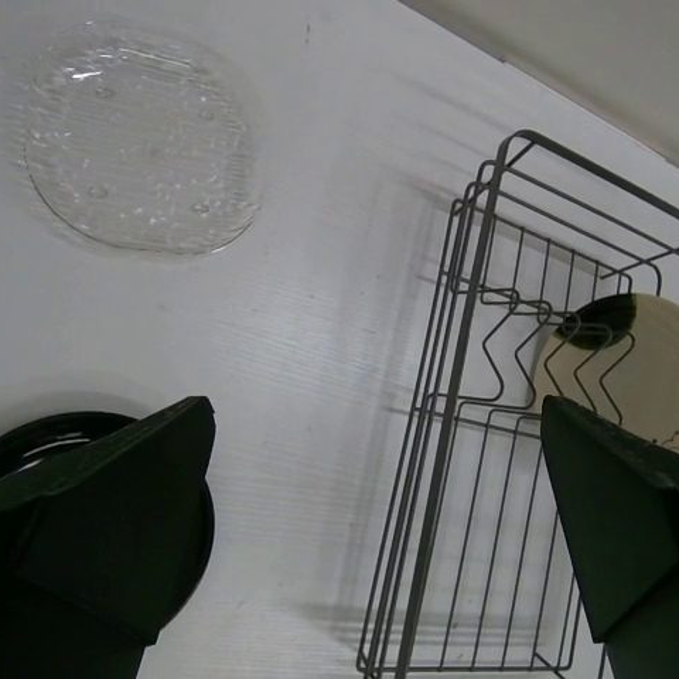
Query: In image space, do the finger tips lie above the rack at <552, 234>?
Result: No.
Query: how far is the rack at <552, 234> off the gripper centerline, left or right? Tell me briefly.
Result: Around 15.4cm to the right.
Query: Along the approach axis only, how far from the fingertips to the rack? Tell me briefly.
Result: About 32.5cm.
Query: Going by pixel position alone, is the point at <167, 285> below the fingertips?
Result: No.
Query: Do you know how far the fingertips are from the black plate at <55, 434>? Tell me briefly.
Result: Estimated at 26.1cm.
